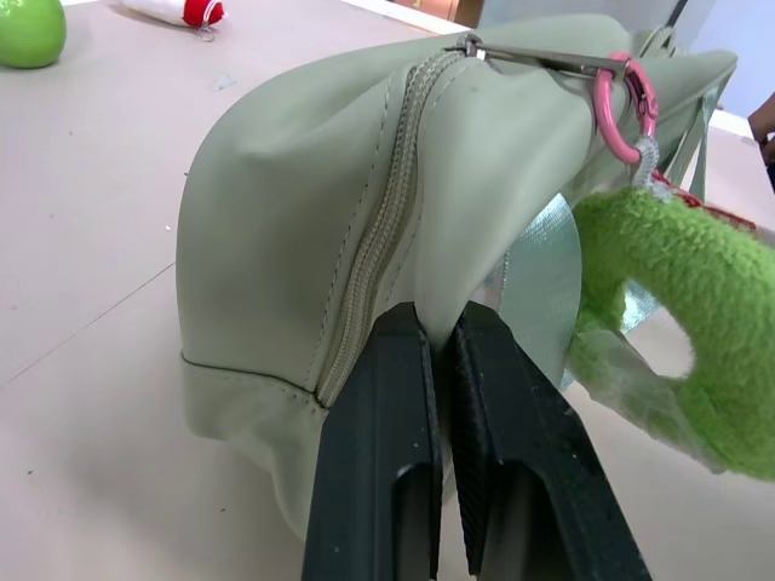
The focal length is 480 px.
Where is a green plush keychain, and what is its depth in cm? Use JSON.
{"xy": [711, 275], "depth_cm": 8.9}
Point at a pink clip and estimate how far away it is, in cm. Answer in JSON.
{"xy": [636, 79], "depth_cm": 10.3}
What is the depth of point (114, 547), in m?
0.16
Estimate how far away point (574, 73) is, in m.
0.10
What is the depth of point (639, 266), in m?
0.10
